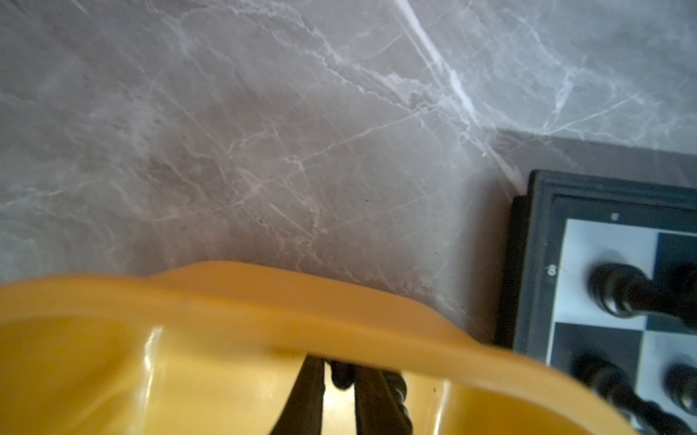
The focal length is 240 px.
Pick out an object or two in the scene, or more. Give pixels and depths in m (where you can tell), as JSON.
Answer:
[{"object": "yellow tray", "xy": [226, 294]}, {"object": "board", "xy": [528, 264], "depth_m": 0.088}]

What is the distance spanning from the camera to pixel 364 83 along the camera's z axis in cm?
10.4

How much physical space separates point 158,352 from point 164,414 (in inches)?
1.01

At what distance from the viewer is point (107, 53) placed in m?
0.100

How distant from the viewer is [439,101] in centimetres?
10.6

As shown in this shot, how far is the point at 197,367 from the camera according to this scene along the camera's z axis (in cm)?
10.2

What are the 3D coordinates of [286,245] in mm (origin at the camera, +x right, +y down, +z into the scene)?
(-23, 13, 105)

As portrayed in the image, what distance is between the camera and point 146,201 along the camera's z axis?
0.102m

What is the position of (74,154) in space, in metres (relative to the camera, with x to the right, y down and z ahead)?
(-0.109, -0.023, 0.100)

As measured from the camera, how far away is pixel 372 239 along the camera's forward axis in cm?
10.6

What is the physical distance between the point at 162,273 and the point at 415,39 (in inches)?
5.58

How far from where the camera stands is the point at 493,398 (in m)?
0.084

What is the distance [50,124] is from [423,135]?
0.155m

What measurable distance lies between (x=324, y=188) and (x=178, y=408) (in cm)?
10.6

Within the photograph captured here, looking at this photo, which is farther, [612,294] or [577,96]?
[577,96]

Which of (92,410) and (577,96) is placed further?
(577,96)

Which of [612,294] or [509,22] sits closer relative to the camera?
[612,294]

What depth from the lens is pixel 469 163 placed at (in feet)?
0.351
